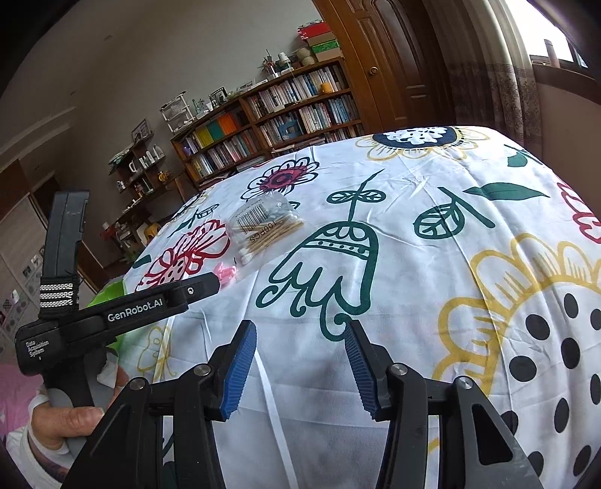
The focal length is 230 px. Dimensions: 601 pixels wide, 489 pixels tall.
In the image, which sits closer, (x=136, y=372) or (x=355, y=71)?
(x=136, y=372)

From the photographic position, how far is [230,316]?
0.631ft

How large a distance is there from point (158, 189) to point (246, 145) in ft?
2.917

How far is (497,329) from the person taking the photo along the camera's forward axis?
0.319 feet

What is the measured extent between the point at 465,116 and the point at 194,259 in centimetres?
186.9

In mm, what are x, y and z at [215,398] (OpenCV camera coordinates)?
(-30, 46, 67)

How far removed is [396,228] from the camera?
0.189 m

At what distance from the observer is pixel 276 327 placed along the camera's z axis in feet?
0.544

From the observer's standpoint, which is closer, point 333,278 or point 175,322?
point 333,278

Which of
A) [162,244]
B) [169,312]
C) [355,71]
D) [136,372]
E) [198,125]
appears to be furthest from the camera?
[198,125]

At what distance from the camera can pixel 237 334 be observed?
0.351ft

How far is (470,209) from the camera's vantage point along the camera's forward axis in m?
0.169

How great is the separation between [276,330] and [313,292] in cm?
4.1

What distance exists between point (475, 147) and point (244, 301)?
38.0 centimetres

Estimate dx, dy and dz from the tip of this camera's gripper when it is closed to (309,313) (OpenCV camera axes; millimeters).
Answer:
(4, -2, 34)

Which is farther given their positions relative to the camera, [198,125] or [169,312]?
[198,125]

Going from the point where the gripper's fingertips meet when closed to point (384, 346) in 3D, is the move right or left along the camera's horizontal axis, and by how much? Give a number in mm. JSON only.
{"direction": "right", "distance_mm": 48}

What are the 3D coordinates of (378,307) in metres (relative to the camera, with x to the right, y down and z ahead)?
(0.050, 0.027, 0.146)

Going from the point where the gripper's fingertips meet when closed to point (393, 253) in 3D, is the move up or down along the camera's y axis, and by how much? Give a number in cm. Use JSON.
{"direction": "up", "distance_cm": 4.6}

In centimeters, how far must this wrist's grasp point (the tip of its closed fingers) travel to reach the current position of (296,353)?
2.7

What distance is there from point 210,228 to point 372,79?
5.903ft

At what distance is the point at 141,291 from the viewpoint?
11.0 centimetres

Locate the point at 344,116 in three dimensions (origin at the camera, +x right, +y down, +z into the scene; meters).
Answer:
(0.309, -1.107, 1.443)

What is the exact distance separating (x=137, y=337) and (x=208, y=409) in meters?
0.240

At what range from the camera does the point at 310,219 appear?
0.809 feet

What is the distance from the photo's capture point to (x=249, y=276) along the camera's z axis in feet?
0.725

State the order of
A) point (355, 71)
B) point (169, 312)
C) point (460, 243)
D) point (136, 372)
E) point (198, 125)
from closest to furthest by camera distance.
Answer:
point (169, 312), point (460, 243), point (136, 372), point (355, 71), point (198, 125)
